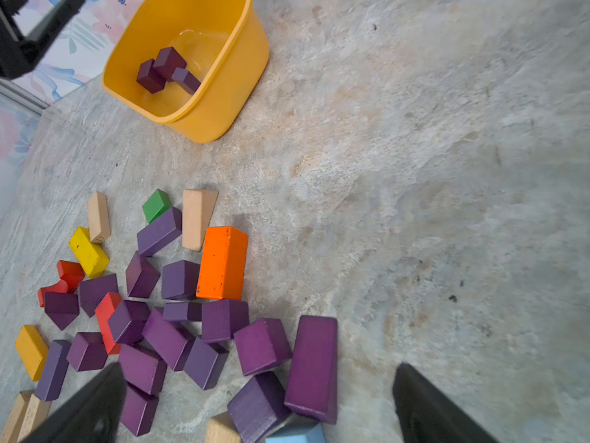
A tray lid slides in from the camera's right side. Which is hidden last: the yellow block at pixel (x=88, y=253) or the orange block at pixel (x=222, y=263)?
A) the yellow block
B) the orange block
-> A
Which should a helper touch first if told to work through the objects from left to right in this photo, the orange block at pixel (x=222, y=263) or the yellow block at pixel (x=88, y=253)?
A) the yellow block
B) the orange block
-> A
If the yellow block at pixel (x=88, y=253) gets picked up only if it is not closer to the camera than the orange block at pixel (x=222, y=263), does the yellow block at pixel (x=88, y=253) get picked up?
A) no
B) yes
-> B
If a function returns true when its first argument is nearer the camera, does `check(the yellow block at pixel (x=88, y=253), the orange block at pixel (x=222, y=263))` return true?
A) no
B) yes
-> A
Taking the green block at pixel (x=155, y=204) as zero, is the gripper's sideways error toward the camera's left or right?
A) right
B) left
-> A
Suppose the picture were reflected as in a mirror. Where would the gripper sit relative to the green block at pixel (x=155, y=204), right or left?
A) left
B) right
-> A
